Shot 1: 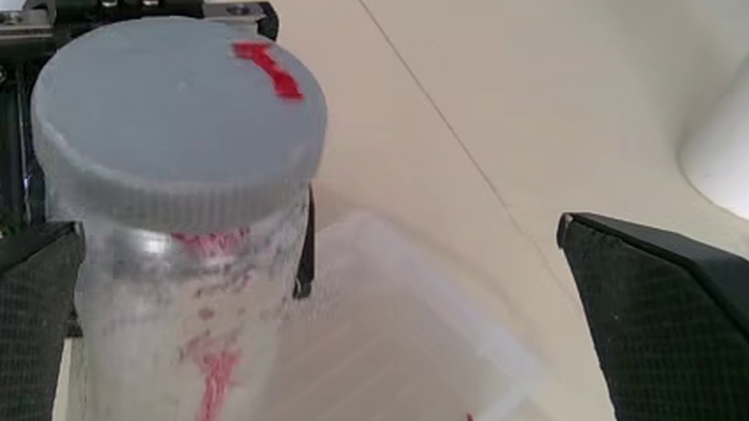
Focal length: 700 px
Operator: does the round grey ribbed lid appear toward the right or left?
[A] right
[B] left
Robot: [B]
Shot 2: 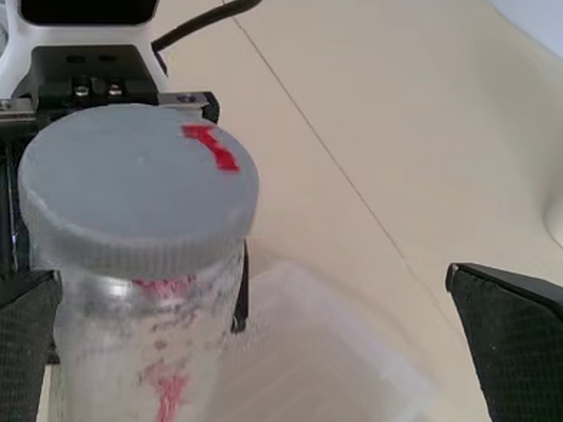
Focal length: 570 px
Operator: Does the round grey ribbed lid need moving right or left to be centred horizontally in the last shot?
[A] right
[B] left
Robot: [A]
